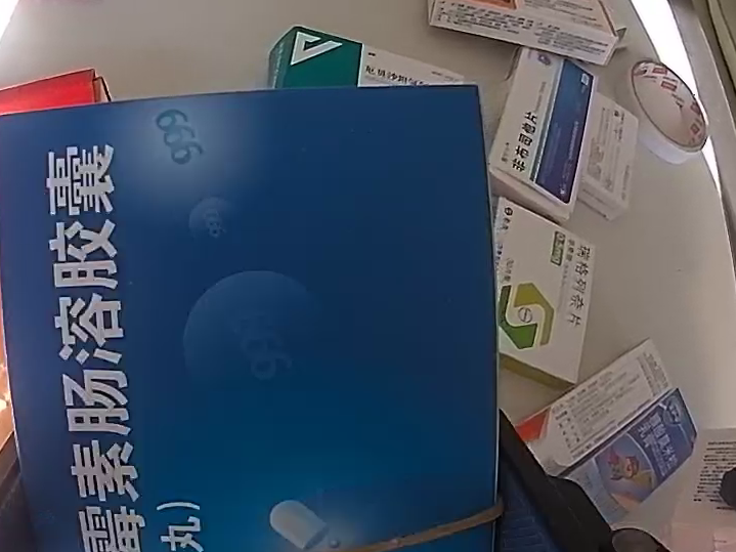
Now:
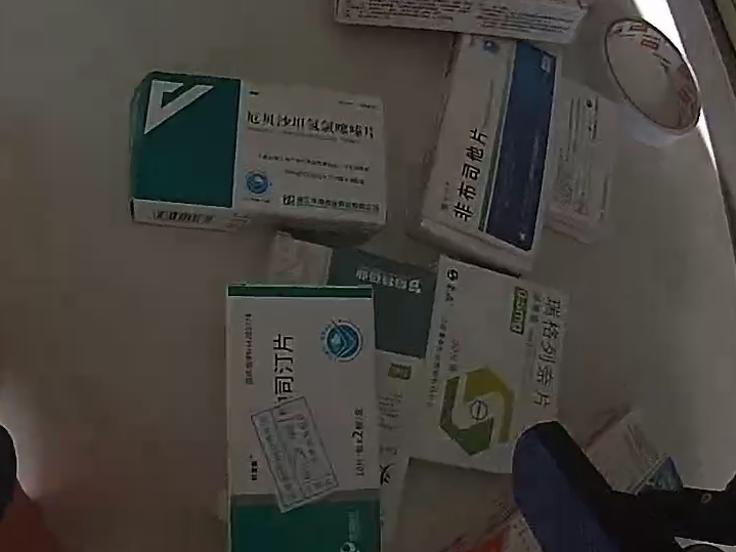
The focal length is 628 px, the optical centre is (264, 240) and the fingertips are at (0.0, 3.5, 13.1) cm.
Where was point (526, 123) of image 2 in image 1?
[568, 115]
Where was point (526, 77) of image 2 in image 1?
[569, 84]
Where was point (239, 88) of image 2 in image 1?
[360, 49]
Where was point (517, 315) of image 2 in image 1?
[556, 252]
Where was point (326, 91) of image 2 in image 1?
[423, 64]
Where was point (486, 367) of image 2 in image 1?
[532, 284]
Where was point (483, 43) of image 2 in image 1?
[538, 56]
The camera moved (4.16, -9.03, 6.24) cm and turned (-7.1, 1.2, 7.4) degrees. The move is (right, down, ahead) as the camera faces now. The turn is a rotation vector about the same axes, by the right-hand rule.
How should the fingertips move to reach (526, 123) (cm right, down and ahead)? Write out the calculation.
Same point in image 1: (568, 115)
Lens distortion: too large to triangulate
Depth ≈ 29.5 cm
Right of the camera ≈ 13.3 cm
Down from the camera ≈ -5.9 cm
From the fingertips = (right, down, depth) − fingertips = (13.3, -5.9, 29.5) − (0.0, 3.5, 13.1) = (13.3, -9.4, 16.4) cm
Would closing now pinch that exact spot? no
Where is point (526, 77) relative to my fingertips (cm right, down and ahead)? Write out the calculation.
Same point in image 1: (569, 84)
Lens distortion: too large to triangulate
Depth ≈ 30.2 cm
Right of the camera ≈ 13.8 cm
Down from the camera ≈ -8.6 cm
From the fingertips = (right, down, depth) − fingertips = (13.8, -8.6, 30.2) − (0.0, 3.5, 13.1) = (13.8, -12.1, 17.1) cm
Would closing now pinch that exact spot? no
